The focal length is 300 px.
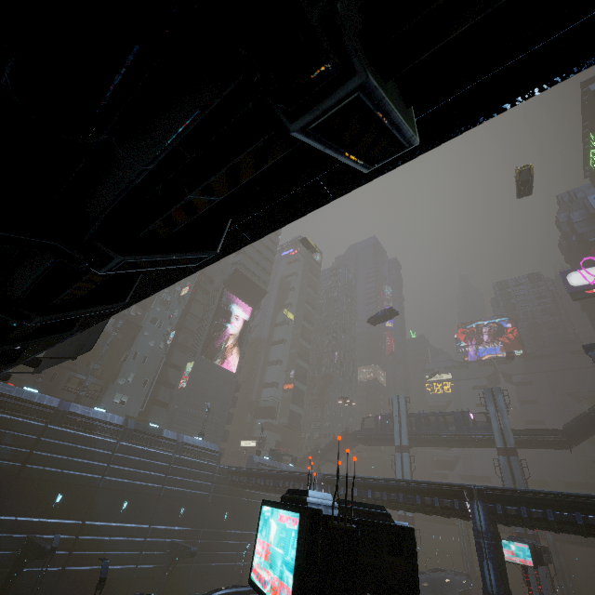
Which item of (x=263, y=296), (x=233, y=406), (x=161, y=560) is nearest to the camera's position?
(x=161, y=560)

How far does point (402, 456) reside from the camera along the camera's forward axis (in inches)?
1821

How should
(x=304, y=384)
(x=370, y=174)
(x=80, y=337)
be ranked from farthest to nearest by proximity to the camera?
(x=304, y=384)
(x=80, y=337)
(x=370, y=174)

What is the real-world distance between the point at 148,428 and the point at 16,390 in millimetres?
11631

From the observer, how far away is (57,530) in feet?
75.1

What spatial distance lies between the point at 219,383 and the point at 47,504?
2891cm

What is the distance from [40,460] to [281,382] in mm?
55953

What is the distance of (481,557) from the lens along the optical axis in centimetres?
1909

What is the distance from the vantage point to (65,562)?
22938mm

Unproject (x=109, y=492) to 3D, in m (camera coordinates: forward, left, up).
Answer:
(26.23, 16.60, -17.18)

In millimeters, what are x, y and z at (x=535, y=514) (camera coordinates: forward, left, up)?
(18609, -14917, -13579)

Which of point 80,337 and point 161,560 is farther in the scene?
point 161,560

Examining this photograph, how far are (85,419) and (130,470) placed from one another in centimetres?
639

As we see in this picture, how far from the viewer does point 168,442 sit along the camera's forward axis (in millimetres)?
31625

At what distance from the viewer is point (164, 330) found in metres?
47.4

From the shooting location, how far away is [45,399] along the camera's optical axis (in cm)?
2495

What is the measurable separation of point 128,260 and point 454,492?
27314mm

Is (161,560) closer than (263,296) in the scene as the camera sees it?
Yes

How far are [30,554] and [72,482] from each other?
493 centimetres

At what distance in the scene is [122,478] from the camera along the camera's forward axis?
89.0ft

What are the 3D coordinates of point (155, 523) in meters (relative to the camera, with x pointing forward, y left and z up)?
(28.42, 13.54, -21.63)

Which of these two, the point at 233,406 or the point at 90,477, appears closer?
the point at 90,477

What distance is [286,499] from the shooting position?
22.1 feet
